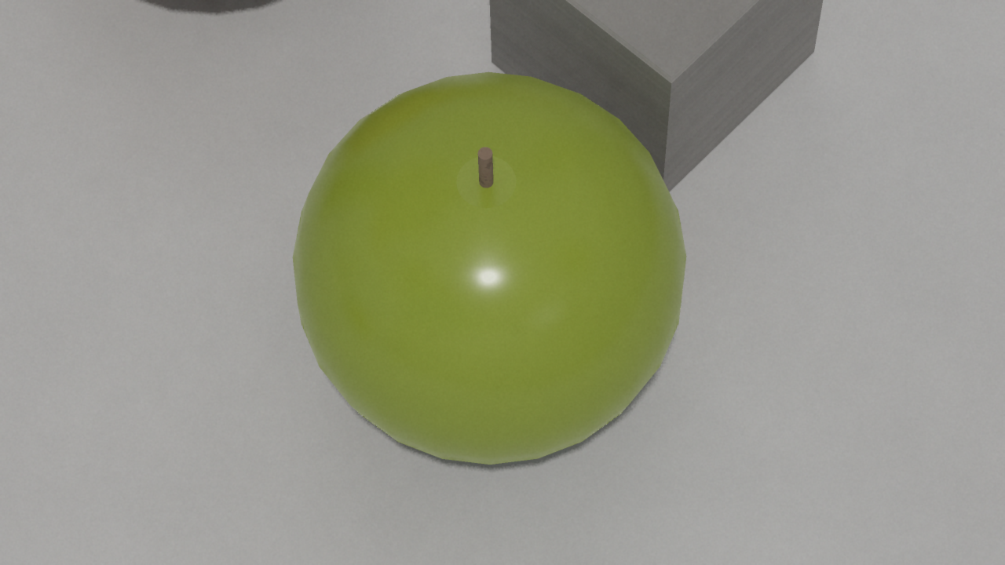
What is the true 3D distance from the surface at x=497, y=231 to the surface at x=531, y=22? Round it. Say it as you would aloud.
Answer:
eight centimetres
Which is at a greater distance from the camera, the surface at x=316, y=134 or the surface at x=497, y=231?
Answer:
the surface at x=316, y=134
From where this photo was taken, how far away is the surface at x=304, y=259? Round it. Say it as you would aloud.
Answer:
forty-eight centimetres
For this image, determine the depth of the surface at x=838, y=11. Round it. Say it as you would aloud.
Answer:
fifty-six centimetres
